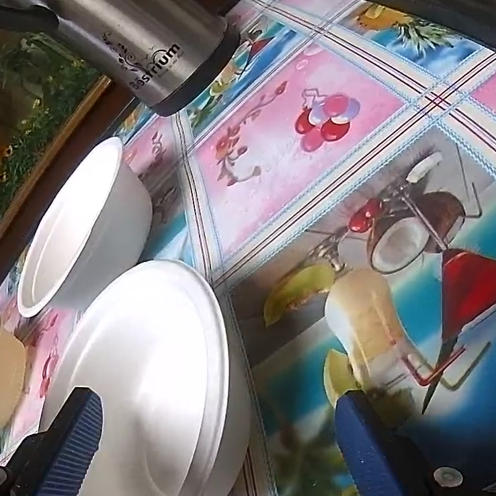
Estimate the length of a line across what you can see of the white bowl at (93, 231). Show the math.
True span: about 10.6 cm
Endpoints: (42, 309), (133, 173)
Span in the image = sqrt((133 - 42)^2 + (309 - 173)^2) = 164 px
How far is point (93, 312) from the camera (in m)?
0.194
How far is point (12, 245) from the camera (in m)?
1.391
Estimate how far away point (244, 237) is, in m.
0.212
